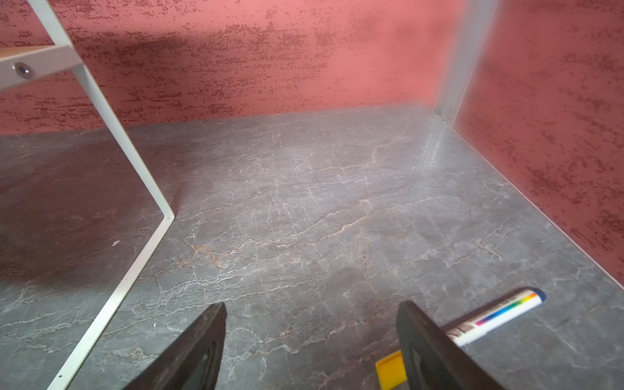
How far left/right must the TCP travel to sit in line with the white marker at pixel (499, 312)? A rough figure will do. Right: 5 inches.
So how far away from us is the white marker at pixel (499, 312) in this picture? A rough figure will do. 6 inches.
